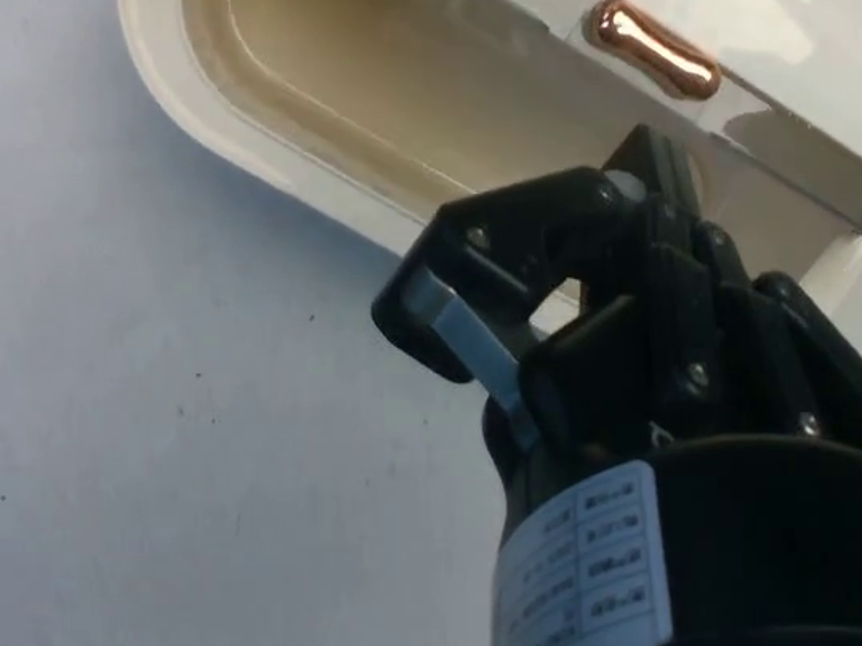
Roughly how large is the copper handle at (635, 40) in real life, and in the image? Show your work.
True size ≈ 4.5 cm
Edges: (591, 11), (714, 93)
Size in pixels = √((714 - 591)² + (93 - 11)²) = 148 px
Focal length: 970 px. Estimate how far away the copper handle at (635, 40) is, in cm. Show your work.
Distance from the camera = focal length × true size / size in pixels = 970 × 4.5 / 148 = 29.5 cm
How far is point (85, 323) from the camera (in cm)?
55.1
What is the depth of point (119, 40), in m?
0.512
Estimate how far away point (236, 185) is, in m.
0.540
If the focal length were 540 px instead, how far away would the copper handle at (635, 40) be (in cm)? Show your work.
Distance from the camera = focal length × true size / size in pixels = 540 × 4.5 / 148 = 16.4 cm
